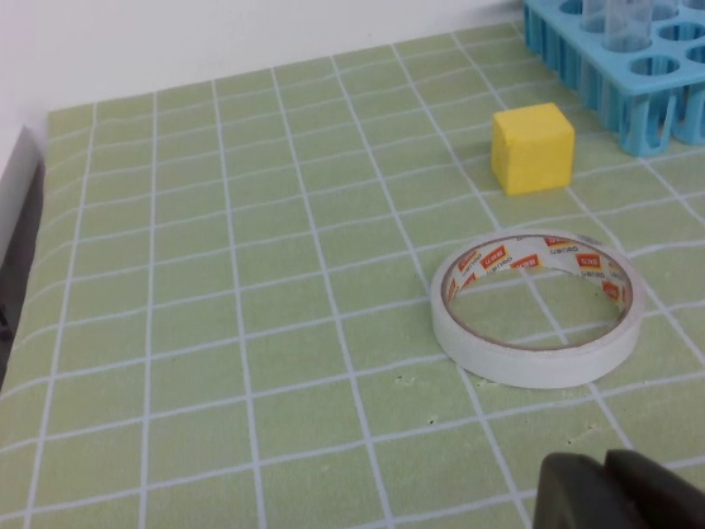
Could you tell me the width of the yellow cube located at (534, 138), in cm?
4.7 centimeters
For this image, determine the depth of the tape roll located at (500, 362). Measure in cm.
33.8 centimeters
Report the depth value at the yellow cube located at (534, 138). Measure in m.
0.433 meters
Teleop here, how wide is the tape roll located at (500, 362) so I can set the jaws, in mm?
91 millimeters
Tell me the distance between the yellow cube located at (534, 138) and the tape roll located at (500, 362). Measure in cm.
15.9 centimeters
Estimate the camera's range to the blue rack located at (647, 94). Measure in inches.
17.1 inches
